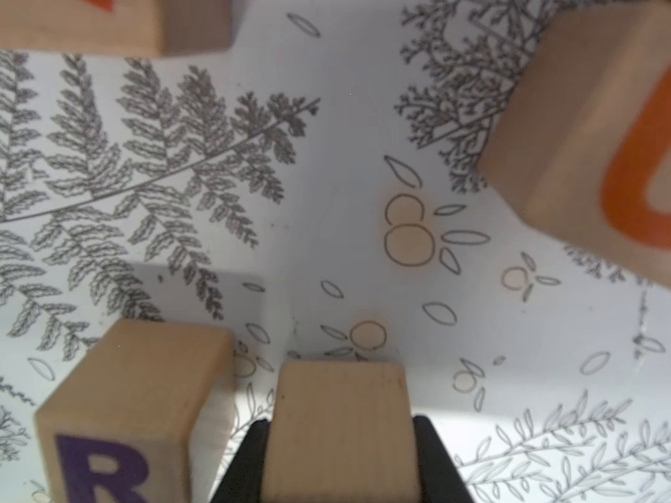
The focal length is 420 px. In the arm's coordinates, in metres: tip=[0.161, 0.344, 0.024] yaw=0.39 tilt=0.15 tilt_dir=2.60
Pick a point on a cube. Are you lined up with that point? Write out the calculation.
Cube: at (338, 466)
Spot straight below the gripper: (337, 441)
Error right in the image ≈ 0.001 m
Error up in the image ≈ 0.011 m (as if seen from straight overhead; perspective puts the point's pixel below the landing spot)
Image right, in the arm's axes = (cos(yaw), sin(yaw)) = (cos(0.39), sin(0.39)) = (0.925, 0.380)
Image up, in the arm's axes = (-sin(yaw), cos(yaw)) = (-0.380, 0.925)
Move = error right · image right + error up · image up = 0.001 · (0.925, 0.380) + 0.011 · (-0.380, 0.925) = (-0.003, 0.011) m
Goal = tip + move = (0.161, 0.344) + (-0.003, 0.011) = (0.158, 0.355) m
Length of the move = √((-0.003)² + 0.011²) = 0.011 m
Lined up (within 0.02 m)? 0.011 < 0.02, so yes
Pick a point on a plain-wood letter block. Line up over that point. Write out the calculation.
Plain-wood letter block: at (661, 131)
Spot straight below the gripper: (337, 441)
Error right in the image ≈ 0.042 m
Error up in the image ≈ 0.070 m
Image right, in the arm's axes = (cos(yaw), sin(yaw)) = (cos(0.39), sin(0.39)) = (0.925, 0.380)
Image up, in the arm's axes = (-sin(yaw), cos(yaw)) = (-0.380, 0.925)
Move = error right · image right + error up · image up = 0.042 · (0.925, 0.380) + 0.070 · (-0.380, 0.925) = (0.012, 0.081) m
Goal = tip + move = (0.161, 0.344) + (0.012, 0.081) = (0.173, 0.425) m
Length of the move = √(0.012² + 0.081²) = 0.082 m
Lined up before moving (within 0.02 m)? 0.082 ≥ 0.02, so no
